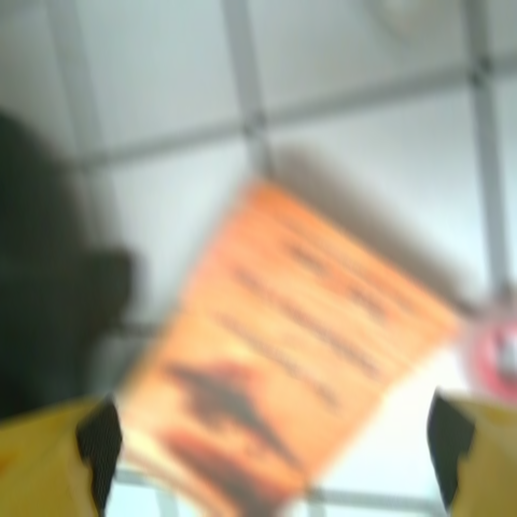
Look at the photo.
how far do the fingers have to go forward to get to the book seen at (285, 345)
9.1 cm
